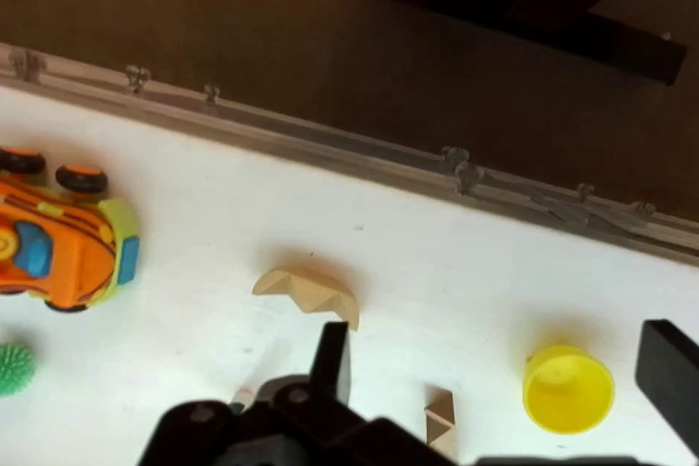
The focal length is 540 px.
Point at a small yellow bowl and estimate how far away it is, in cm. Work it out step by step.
Location: (569, 389)
Edges: (521, 383), (614, 397)
Apparent size = √((614 − 521)² + (397 − 383)²) = 94 px
True size ≈ 6.0 cm
Distance = focal length × true size ÷ apparent size = 540 × 6.0 ÷ 94 = 34.5 cm
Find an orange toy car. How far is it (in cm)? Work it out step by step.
Location: (31, 235)
Edges: (22, 291), (44, 158)
Apparent size = √((44 − 22)² + (291 − 158)²) = 135 px
True size ≈ 8.8 cm
Distance = focal length × true size ÷ apparent size = 540 × 8.8 ÷ 135 = 35.2 cm
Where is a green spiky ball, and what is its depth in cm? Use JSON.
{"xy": [2, 369], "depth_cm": 37.0}
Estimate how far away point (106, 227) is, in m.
0.332
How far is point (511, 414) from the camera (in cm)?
39.2
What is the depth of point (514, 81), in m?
1.088
